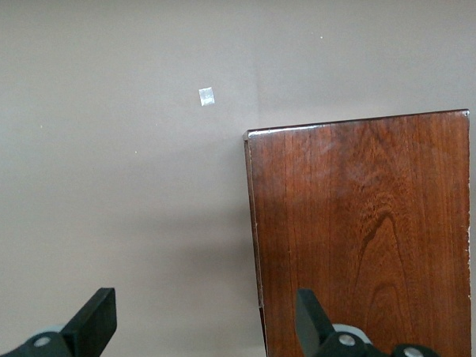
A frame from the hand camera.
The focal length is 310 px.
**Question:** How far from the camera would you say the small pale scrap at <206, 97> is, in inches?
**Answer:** 21.9 inches

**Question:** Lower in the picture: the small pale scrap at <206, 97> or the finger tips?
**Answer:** the finger tips

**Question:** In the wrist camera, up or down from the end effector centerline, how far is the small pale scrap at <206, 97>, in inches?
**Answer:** up 7.0 inches

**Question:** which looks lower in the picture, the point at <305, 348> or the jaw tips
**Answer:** the point at <305, 348>

